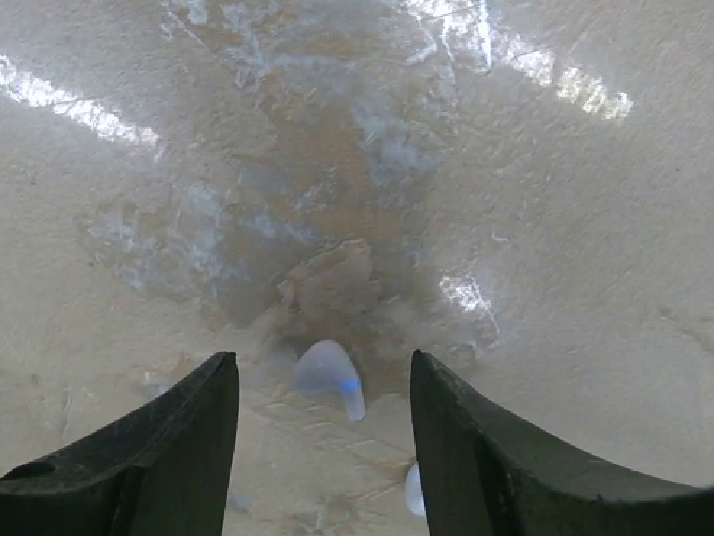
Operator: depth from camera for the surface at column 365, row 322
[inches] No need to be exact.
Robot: It's about 7 inches away.
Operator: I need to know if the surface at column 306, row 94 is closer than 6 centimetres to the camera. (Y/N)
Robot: N
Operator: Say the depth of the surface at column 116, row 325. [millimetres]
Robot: It's about 169 millimetres away.
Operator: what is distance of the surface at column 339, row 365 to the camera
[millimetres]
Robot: Estimated at 177 millimetres.
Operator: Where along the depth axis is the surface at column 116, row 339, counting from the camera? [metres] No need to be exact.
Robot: Close to 0.17 metres.
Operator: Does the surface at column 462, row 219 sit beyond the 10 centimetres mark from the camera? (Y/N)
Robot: Y
